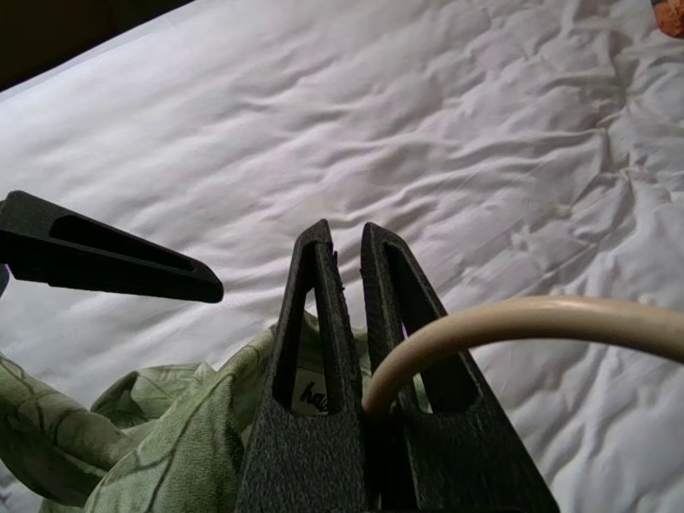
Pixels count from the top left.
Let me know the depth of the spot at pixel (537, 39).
73.0 cm.
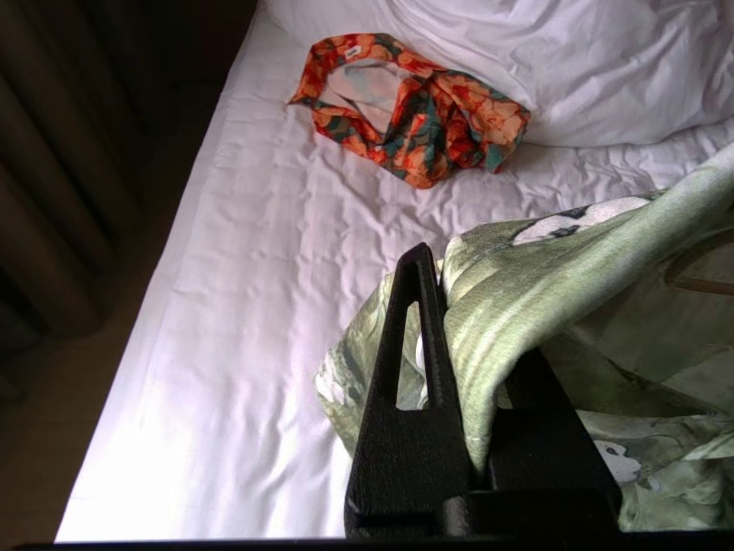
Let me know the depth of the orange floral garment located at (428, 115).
84.6 cm.
